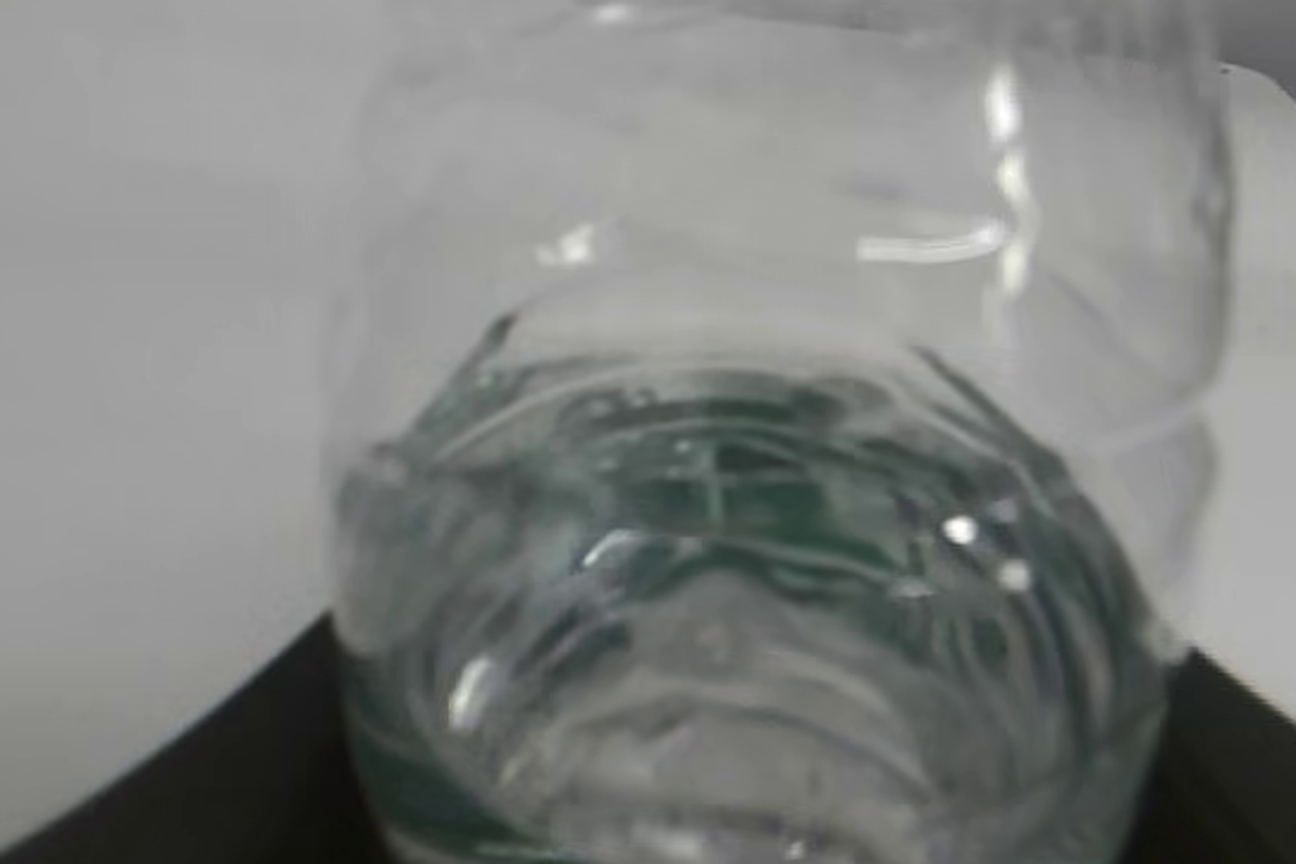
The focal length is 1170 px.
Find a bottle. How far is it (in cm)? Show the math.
Pixel: (779, 337)
Edge pixels: (344, 307), (1223, 307)
Apparent size = 1223 − 344 = 879 px
Actual size ≈ 23.2 cm
Depth = focal length × actual size ÷ apparent size = 1170 × 23.2 ÷ 879 = 30.9 cm
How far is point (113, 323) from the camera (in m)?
0.278
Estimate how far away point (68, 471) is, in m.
0.228
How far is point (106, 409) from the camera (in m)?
0.247
